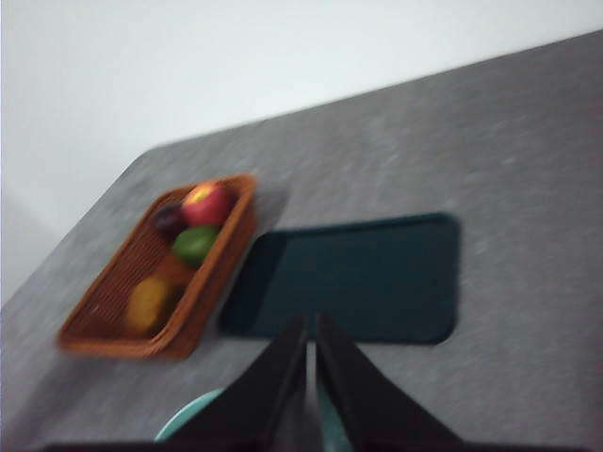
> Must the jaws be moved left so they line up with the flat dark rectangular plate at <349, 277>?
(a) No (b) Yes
(a) No
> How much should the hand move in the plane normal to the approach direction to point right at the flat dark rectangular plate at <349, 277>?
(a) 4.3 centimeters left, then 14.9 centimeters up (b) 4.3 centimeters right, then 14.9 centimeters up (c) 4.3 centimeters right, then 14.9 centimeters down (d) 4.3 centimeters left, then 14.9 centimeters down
(c) 4.3 centimeters right, then 14.9 centimeters down
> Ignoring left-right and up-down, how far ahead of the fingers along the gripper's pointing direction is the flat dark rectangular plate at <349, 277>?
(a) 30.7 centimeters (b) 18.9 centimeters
(a) 30.7 centimeters
